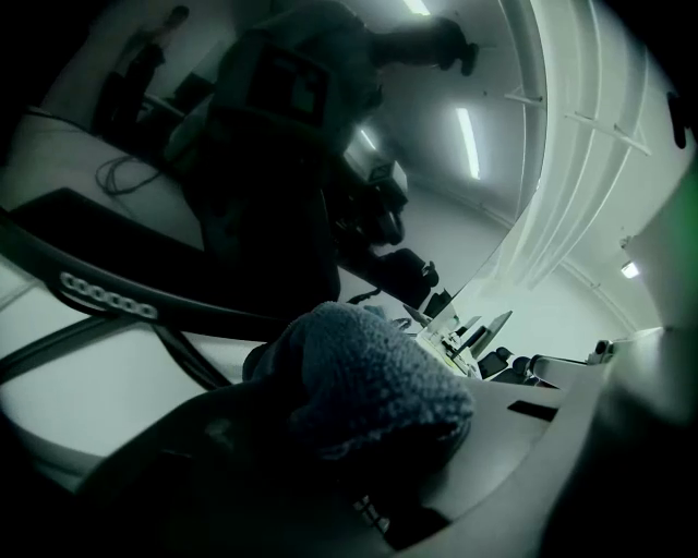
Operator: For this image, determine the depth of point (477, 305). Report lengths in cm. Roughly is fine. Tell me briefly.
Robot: Around 226 cm.
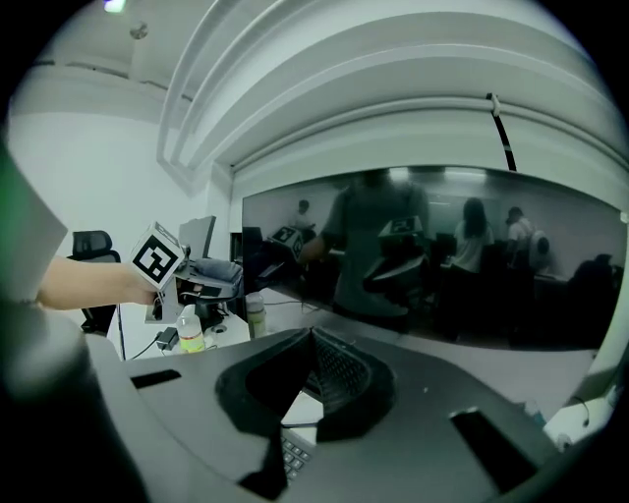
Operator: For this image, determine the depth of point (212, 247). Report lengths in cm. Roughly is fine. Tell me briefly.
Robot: Around 112 cm.
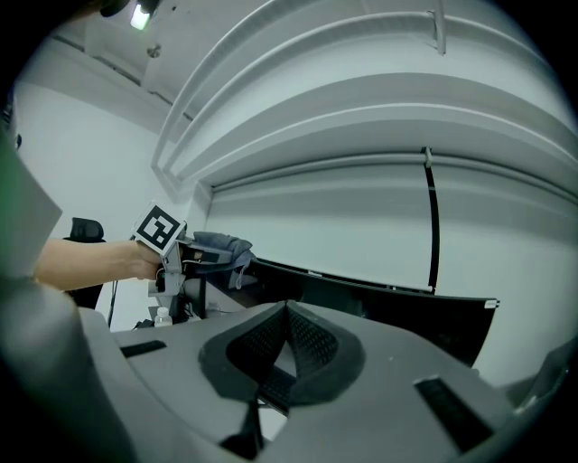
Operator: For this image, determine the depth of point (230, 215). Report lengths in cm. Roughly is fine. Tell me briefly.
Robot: Around 108 cm.
